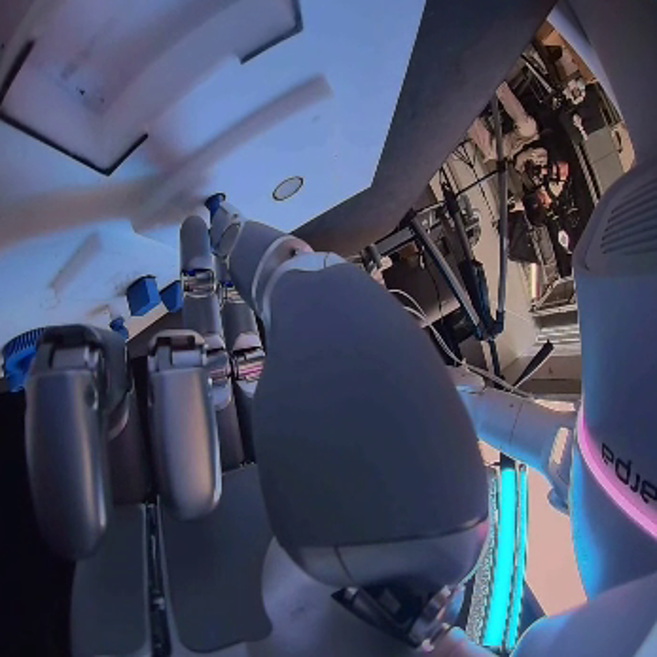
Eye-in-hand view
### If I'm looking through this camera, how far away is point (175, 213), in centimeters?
about 11.3 cm

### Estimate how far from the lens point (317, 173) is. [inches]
about 6.5 in

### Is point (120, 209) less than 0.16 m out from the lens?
yes

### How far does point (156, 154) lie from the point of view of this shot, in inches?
about 3.0 in

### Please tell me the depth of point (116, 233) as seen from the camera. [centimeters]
about 9.8 cm

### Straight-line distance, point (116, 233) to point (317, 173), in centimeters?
about 13.0 cm

